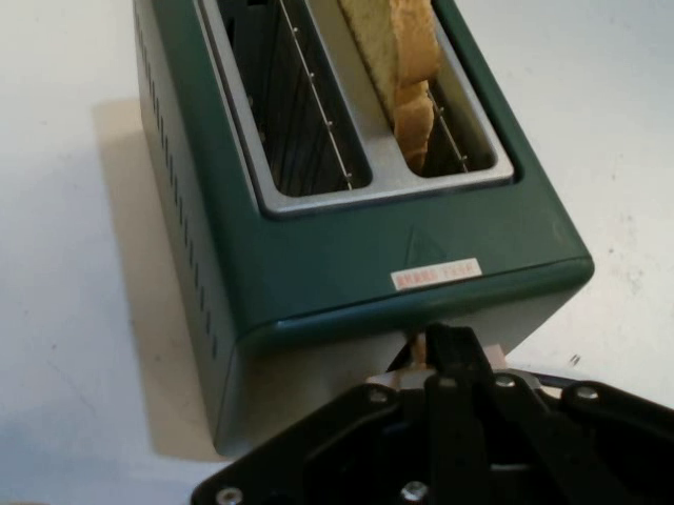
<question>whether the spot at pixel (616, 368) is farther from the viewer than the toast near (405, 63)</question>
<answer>yes</answer>
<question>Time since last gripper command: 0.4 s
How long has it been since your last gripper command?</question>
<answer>It has been 0.4 s since my last gripper command.</answer>
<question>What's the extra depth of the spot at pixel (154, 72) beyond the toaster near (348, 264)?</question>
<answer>7.4 cm farther.</answer>
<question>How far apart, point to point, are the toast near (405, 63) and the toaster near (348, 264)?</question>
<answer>Looks like 6.8 cm.</answer>
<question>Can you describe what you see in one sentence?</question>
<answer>A black gripper is at the end of a green two-slot toaster on a white surface, with bread in one of the slots.</answer>
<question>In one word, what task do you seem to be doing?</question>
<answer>Toasting</answer>
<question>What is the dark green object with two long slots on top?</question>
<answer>It is a toaster.</answer>
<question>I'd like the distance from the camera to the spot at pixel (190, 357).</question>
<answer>Estimated at 33.3 cm.</answer>
